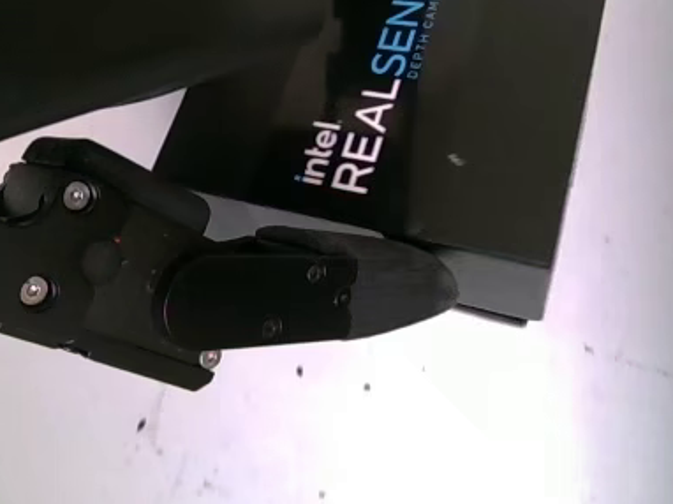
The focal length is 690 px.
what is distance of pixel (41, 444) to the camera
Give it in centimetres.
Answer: 24.2
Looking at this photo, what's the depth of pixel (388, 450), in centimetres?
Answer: 24.4
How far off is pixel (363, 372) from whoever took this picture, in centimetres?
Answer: 24.7
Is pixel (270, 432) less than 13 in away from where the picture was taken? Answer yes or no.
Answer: yes
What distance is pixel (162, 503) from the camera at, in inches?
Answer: 9.5
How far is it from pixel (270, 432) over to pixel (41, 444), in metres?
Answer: 0.082
